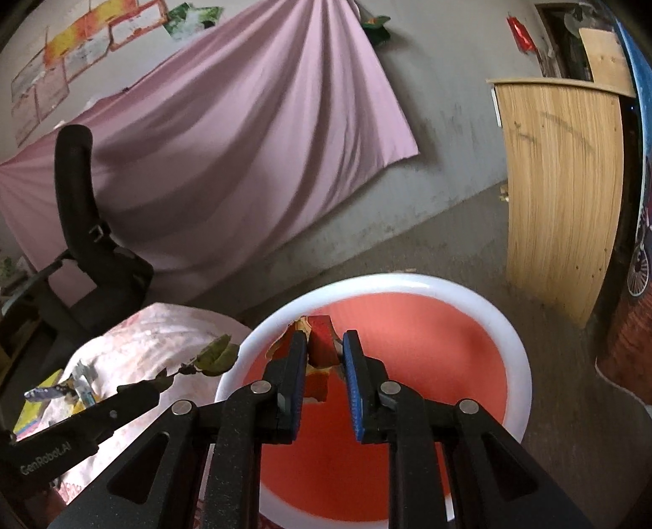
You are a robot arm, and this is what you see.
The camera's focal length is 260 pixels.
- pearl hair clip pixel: pearl hair clip not visible
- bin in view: yes
